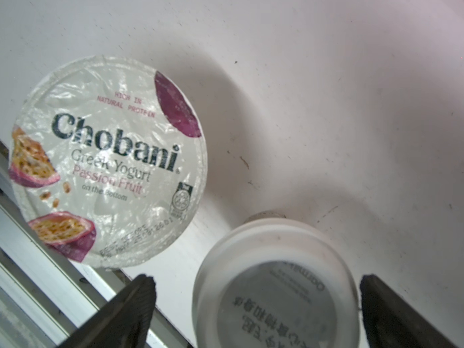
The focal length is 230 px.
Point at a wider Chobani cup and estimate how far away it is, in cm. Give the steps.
Pixel: (108, 161)
Endpoints: (10, 153), (207, 171)
Size in pixels = √((207 − 10)² + (171 − 153)²) = 198 px
Actual size ≈ 9.3 cm
Distance = focal length × actual size / size in pixels = 230 × 9.3 / 198 = 10.8 cm
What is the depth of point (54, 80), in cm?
10.6
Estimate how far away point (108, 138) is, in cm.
10.8
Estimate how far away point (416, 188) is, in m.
0.160
